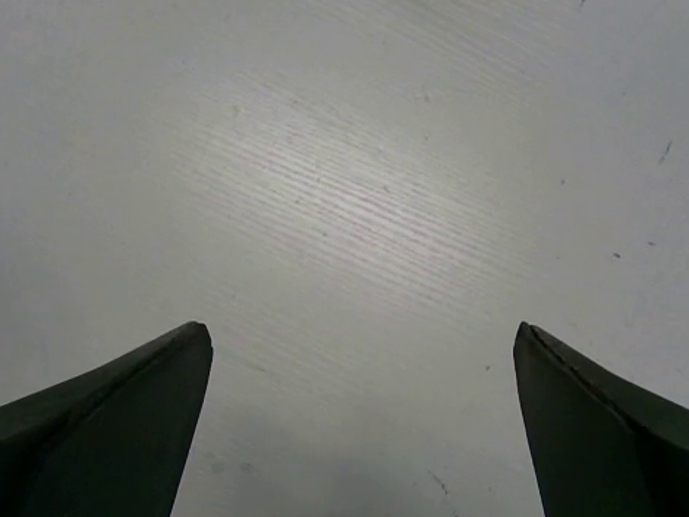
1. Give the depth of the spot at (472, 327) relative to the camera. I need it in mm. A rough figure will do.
Its depth is about 311 millimeters.
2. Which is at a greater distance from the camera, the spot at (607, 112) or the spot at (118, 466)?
The more distant is the spot at (607, 112).
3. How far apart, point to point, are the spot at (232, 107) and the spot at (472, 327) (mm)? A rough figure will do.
About 181 millimeters apart.
